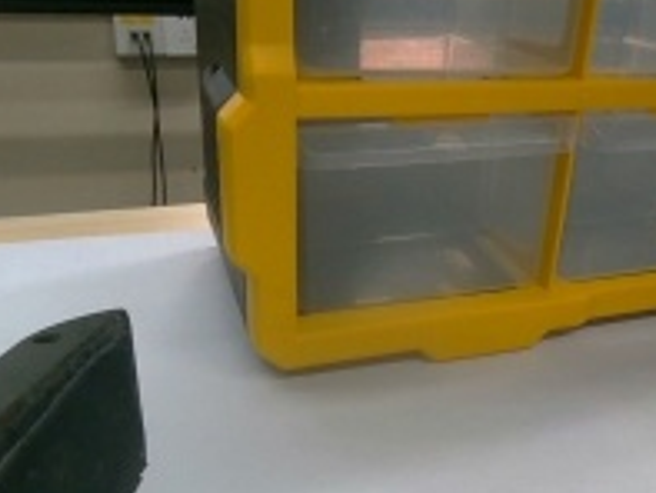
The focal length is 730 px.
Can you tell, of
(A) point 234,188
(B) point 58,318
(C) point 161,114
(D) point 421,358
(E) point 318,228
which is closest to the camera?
(A) point 234,188

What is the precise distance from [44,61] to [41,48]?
0.03 m

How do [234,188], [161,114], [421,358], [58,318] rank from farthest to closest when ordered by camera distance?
[161,114] > [58,318] > [421,358] > [234,188]

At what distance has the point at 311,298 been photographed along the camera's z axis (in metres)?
0.30

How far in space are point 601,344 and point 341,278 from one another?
0.434 ft

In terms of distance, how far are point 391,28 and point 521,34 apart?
0.05 meters

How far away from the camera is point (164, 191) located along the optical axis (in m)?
1.59

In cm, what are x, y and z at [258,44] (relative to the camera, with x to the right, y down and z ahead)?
(-2.2, -6.7, 24.8)

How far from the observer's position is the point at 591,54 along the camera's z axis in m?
0.28

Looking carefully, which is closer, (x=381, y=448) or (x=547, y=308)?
(x=381, y=448)

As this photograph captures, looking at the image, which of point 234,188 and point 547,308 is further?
point 547,308

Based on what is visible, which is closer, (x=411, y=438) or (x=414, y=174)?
(x=411, y=438)

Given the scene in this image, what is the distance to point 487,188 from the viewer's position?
0.995 ft

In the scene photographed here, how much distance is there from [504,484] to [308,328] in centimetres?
10.0

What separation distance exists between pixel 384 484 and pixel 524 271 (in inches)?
5.01

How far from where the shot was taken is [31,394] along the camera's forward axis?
0.241 feet

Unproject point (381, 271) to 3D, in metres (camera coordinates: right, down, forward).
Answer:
(0.023, 0.011, 0.306)

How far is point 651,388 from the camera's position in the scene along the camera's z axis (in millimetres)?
300

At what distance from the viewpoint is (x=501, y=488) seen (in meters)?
0.24

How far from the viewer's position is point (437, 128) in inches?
10.85

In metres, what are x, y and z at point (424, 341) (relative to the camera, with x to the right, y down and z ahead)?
(0.042, 0.041, 0.309)

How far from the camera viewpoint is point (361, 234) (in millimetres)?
297

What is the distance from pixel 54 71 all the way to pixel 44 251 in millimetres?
1140
